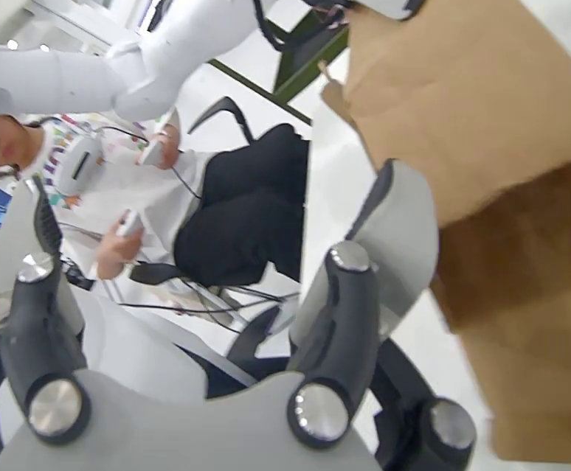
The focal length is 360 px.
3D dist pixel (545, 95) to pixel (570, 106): 0.3 in
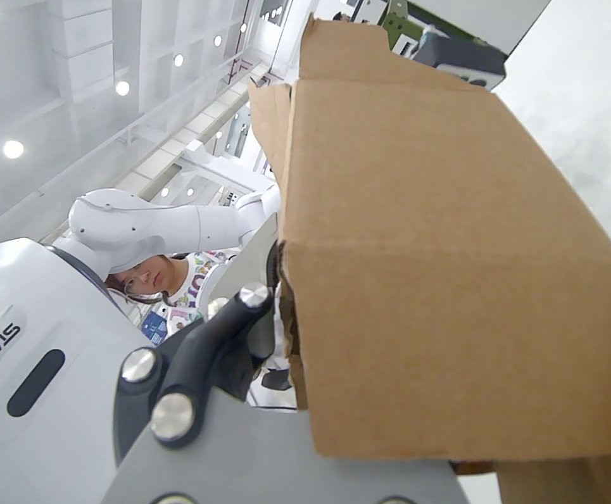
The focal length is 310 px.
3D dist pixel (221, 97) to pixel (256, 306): 266.5 in
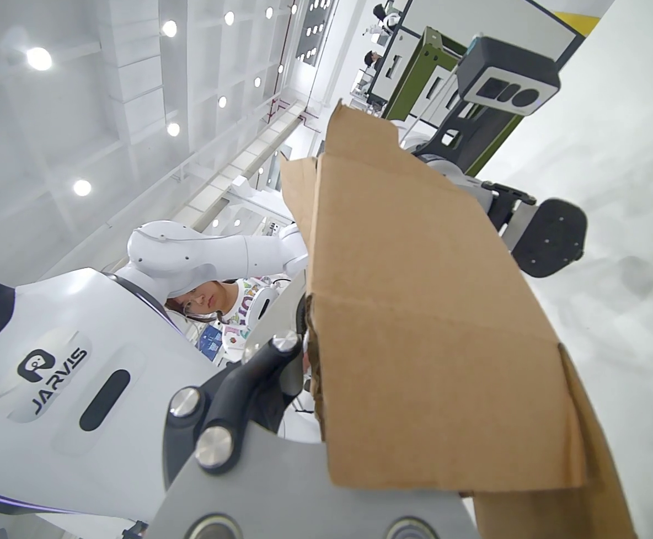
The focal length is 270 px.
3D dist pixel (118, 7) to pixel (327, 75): 140.9 in
